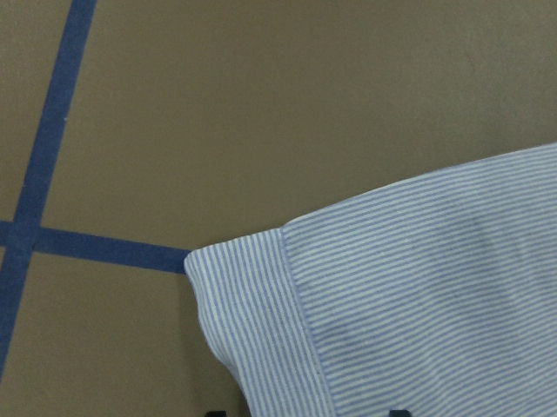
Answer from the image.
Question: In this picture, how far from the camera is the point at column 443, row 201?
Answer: 183 mm

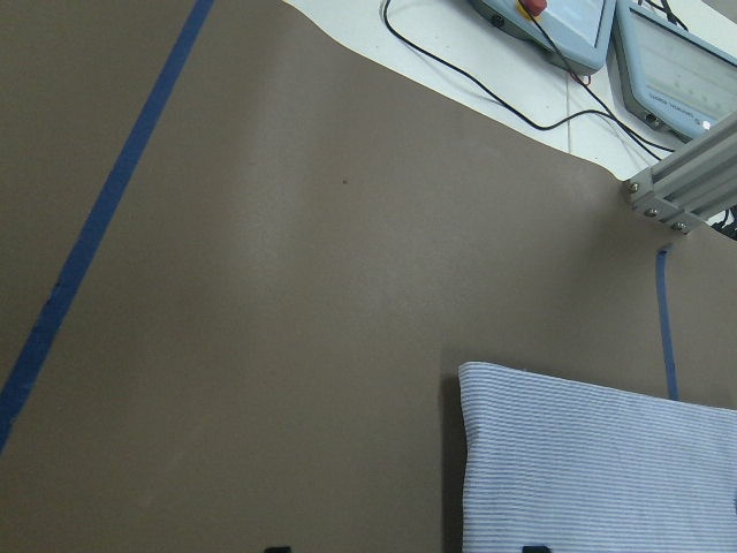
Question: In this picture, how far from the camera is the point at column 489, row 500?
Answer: 293 mm

